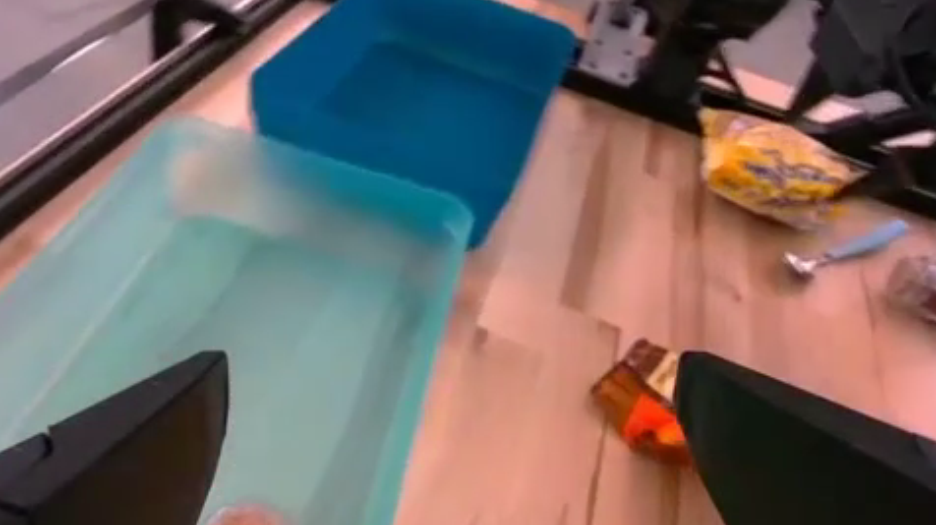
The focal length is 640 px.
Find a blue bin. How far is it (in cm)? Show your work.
Location: (408, 89)
Opposite edges: (312, 24), (531, 144)
Apparent size = √((531 - 312)² + (144 - 24)²) = 250 px
True size ≈ 20.1 cm
Distance = focal length × true size / apparent size = 640 × 20.1 / 250 = 51.5 cm
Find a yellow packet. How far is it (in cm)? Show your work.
Location: (771, 170)
Opposite edges: (704, 135), (828, 198)
Apparent size = √((828 - 704)² + (198 - 135)²) = 139 px
True size ≈ 10.6 cm
Distance = focal length × true size / apparent size = 640 × 10.6 / 139 = 48.8 cm
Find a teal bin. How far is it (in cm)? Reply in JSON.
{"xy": [250, 250], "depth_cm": 39.7}
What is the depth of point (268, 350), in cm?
35.0
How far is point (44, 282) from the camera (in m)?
0.316
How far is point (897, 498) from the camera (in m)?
0.065
